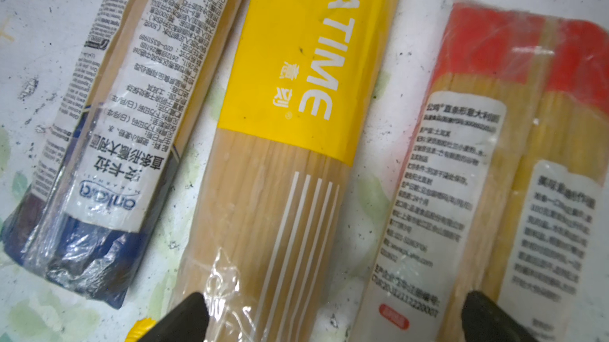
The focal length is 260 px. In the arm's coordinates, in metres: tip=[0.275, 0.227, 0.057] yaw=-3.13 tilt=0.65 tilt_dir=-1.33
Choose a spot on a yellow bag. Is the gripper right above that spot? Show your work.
Yellow bag: pixel (312, 71)
Spot straight below the gripper: (348, 272)
Gap right in the image ≈ -0.012 m
Gap up in the image ≈ 0.094 m
Image right, in the arm's axes = (cos(yaw), sin(yaw)) = (cos(-3.13), sin(-3.13)) = (-1.000, -0.012)
Image up, in the arm's axes = (-sin(yaw), cos(yaw)) = (0.012, -1.000)
Move = gap right * image right + gap up * image up = -0.012 * (-1.000, -0.012) + 0.094 * (0.012, -1.000) = (0.013, -0.094) m
Target = tip + move = (0.275, 0.227) + (0.013, -0.094) = (0.288, 0.133) m
Distance to move = sqrt(0.013^2 + (-0.094)^2) = 0.095 m
Lined up (within 0.02 m)? 0.095 >= 0.02, so no
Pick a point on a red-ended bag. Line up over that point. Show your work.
Red-ended bag: pixel (515, 152)
Spot straight below the gripper: (348, 272)
Gap right in the image ≈ 0.075 m
Gap up in the image ≈ 0.054 m
Image right, in the arm's axes = (cos(yaw), sin(yaw)) = (cos(-3.13), sin(-3.13)) = (-1.000, -0.012)
Image up, in the arm's axes = (-sin(yaw), cos(yaw)) = (0.012, -1.000)
Move = gap right * image right + gap up * image up = 0.075 * (-1.000, -0.012) + 0.054 * (0.012, -1.000) = (-0.074, -0.055) m
Target = tip + move = (0.275, 0.227) + (-0.074, -0.055) = (0.201, 0.172) m
Distance to move = sqrt((-0.074)^2 + (-0.055)^2) = 0.092 m
Lined up before the move (within 0.02 m)? 0.092 >= 0.02, so no
